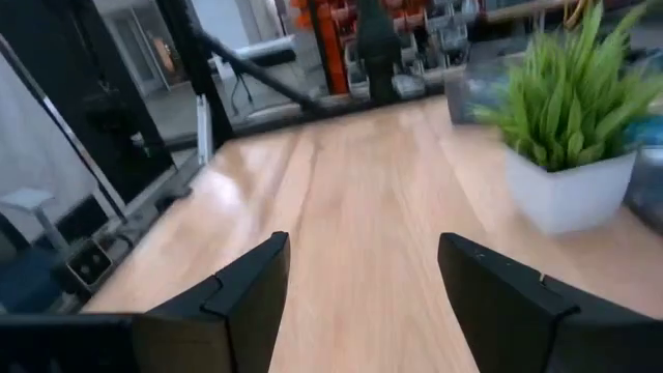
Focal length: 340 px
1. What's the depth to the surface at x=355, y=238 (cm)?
34.8
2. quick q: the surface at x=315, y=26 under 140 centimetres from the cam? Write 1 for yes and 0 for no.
0
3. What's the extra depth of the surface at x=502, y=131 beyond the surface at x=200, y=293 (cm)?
20.4
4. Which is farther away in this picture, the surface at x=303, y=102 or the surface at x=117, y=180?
surface at x=117, y=180
